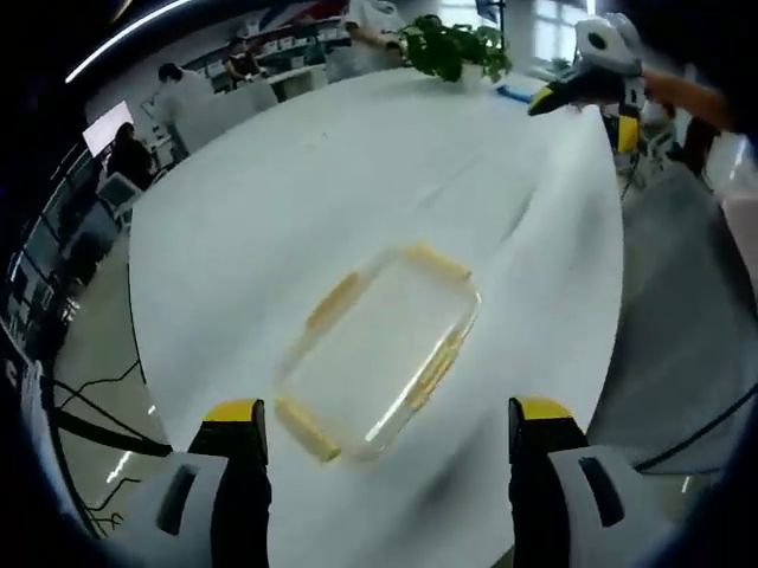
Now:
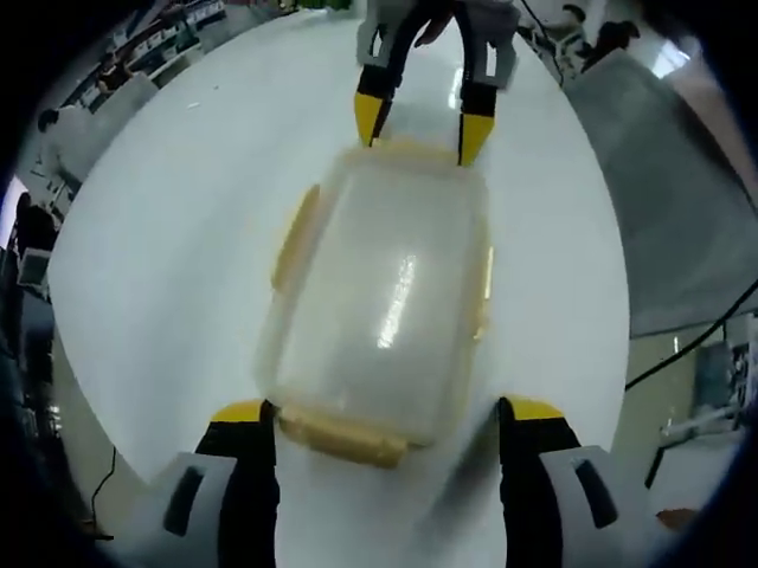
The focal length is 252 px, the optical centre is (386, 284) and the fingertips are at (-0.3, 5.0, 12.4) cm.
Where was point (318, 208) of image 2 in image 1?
[353, 287]
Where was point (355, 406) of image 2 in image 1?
[324, 417]
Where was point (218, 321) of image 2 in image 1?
[263, 331]
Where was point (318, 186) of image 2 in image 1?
[356, 273]
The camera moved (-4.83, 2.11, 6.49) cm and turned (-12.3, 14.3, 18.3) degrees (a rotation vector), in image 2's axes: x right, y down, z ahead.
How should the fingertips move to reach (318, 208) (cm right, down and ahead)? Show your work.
Same point in image 1: (353, 287)
Lens distortion: too large to triangulate
Estimated depth ≈ 15.8 cm
Right of the camera ≈ -4.6 cm
Down from the camera ≈ -5.0 cm
From the fingertips = (right, down, depth) − fingertips = (-4.6, -5.0, 15.8) − (-0.3, 5.0, 12.4) = (-4.3, -10.0, 3.4) cm
Between the fingers? no
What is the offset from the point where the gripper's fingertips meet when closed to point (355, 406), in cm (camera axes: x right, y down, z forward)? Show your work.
Same point in image 1: (324, 417)
Lens distortion: noticeable, but triangulation still works here
With the camera's turn undone = (324, 417) rotated by (12.3, -14.3, -18.3) degrees = (300, 383)
Disparity in x = 300 − 355 = -55 px
Pixels from centre = 300 − 386 = -86 px
Depth = (focal length × move right − pixels from centre × move ahead) ÷ disparity = (252 × (-4.83) − (-86) × 6.49) ÷ (-55) = (-1217.16 − (-558.14)) ÷ (-55) = -659.02 ÷ (-55) = 12.0 cm
Right of the camera ≈ -1.6 cm
Down from the camera ≈ 6.4 cm
From the fingertips = (right, down, depth) − fingertips = (-1.6, 6.4, 12.0) − (-0.3, 5.0, 12.4) = (-1.3, 1.4, -0.4) cm
Between the fingers? maybe
